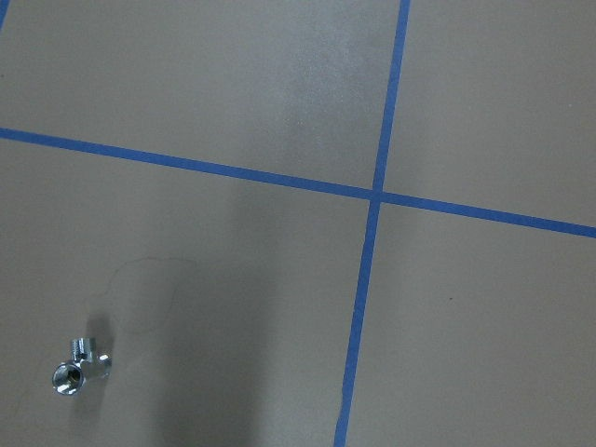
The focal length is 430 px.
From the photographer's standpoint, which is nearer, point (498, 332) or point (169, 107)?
point (498, 332)

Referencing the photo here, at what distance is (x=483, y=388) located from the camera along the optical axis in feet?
1.264

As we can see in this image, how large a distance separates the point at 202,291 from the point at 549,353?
12.68 inches

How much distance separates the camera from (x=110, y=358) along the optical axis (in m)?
0.385

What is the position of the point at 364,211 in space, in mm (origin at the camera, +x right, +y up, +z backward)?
(63, 10, -407)

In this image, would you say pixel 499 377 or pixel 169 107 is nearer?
pixel 499 377

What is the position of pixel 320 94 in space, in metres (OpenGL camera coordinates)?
(0.022, 0.125, -0.423)

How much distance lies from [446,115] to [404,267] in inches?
6.15

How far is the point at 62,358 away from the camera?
38.4 centimetres

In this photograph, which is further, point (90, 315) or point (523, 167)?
point (523, 167)

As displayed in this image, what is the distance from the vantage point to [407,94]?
1.390 feet

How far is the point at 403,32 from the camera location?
0.433 meters

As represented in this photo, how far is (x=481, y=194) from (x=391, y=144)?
0.322 feet

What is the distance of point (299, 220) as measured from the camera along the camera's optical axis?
405 millimetres

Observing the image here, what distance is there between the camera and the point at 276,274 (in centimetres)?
39.7

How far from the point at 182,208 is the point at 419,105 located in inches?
9.87

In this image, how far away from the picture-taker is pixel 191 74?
1.389 feet

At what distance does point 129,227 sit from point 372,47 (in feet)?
0.970

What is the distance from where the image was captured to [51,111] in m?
0.416

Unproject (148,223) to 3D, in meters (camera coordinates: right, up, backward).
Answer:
(-0.140, -0.001, -0.402)

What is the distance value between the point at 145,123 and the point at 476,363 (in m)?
0.382
